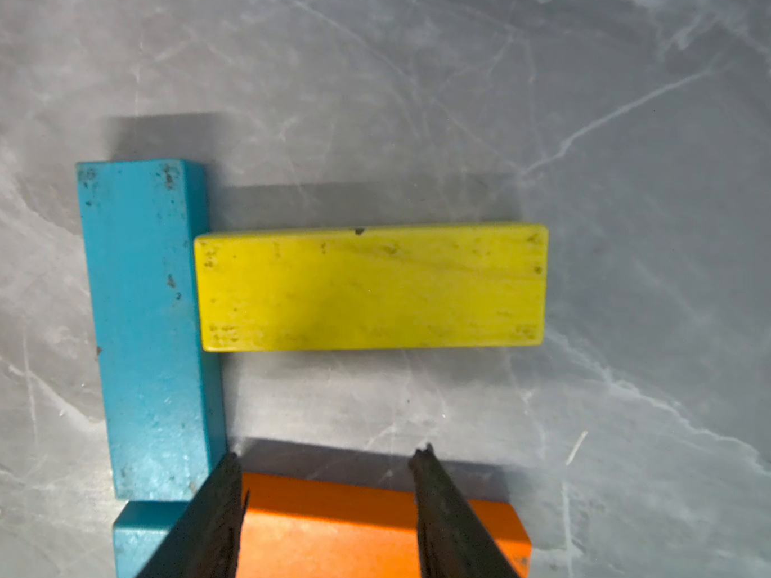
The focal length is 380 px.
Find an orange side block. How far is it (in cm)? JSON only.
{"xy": [327, 539], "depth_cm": 11.0}
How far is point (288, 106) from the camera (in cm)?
10.7
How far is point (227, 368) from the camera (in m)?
0.119
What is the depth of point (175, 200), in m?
0.097
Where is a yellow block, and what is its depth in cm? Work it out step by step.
Position in the image: (380, 286)
Opposite edges: (198, 291), (545, 283)
Apparent size = √((545 − 198)² + (291 − 283)²) = 347 px
Actual size ≈ 9.0 cm
Depth = focal length × actual size / apparent size = 380 × 9.0 / 347 = 9.9 cm
